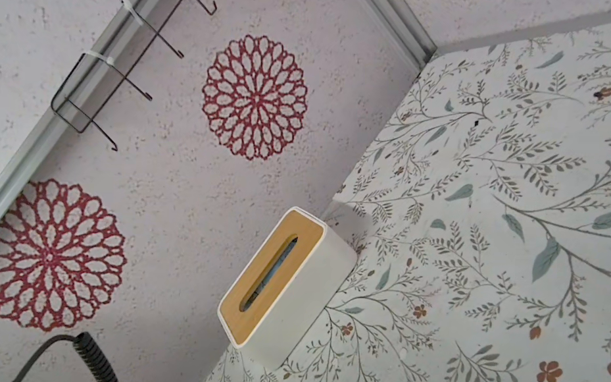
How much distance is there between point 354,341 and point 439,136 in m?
0.269

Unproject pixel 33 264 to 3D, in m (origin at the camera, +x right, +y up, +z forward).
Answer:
(-0.386, -0.097, 0.578)

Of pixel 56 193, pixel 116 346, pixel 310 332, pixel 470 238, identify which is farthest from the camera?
pixel 116 346

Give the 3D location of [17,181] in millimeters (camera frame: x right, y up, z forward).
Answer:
(-372, 11, 535)

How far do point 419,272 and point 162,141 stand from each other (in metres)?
0.397

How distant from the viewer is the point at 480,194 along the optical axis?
1.556 ft

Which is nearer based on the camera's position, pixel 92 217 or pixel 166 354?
pixel 92 217

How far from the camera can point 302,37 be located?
0.713m

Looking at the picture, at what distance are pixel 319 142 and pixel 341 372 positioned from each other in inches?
15.29

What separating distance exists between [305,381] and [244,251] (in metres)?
0.278

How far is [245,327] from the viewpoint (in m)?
0.518

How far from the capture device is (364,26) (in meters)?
0.756

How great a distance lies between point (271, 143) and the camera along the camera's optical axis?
71.2cm

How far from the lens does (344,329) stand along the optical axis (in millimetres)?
487

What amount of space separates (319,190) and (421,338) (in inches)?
15.04

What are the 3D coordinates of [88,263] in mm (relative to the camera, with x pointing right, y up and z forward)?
(-320, -100, 610)

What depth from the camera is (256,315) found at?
52.0 centimetres

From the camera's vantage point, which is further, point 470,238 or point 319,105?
point 319,105

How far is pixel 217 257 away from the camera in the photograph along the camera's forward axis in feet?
2.285

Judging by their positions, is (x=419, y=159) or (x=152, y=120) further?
(x=152, y=120)

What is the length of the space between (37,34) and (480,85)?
0.561 m

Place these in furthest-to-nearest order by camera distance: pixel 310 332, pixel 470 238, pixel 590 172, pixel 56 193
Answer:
pixel 56 193, pixel 310 332, pixel 470 238, pixel 590 172

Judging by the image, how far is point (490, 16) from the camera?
2.152 feet
